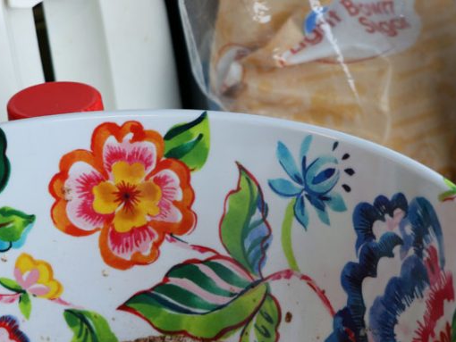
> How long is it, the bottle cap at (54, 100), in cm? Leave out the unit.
4.3
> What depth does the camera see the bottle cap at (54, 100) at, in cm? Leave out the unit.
68.9
